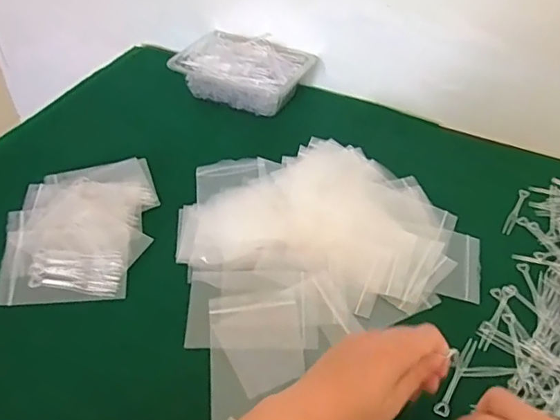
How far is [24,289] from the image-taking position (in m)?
0.516

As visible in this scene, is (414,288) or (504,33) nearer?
(414,288)

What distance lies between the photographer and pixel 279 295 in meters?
0.513

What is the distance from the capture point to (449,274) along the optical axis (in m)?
0.532

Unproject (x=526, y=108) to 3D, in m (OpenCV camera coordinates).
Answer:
(0.312, -0.128, 0.690)

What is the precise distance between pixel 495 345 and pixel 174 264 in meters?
0.317

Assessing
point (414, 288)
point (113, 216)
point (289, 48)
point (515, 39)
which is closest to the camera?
point (414, 288)

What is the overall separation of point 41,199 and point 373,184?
14.23 inches

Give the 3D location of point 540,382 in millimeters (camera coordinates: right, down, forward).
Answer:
(224, 149, 454)

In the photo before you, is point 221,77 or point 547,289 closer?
point 547,289

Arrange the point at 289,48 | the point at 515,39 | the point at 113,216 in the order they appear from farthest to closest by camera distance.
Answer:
the point at 289,48, the point at 515,39, the point at 113,216

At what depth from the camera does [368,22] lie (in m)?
0.770

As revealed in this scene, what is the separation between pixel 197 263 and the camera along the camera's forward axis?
0.539 m

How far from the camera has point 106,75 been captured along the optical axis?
81.1cm

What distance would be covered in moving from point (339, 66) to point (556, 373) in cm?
50.4

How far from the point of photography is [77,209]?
574 mm

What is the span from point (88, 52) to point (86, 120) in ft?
1.296

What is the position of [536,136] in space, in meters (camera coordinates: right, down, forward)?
(0.325, -0.091, 0.687)

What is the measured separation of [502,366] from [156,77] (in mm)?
651

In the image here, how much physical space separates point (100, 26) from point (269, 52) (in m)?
0.484

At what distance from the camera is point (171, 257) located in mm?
553

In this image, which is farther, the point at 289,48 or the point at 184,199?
the point at 289,48

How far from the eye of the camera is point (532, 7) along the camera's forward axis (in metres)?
0.672
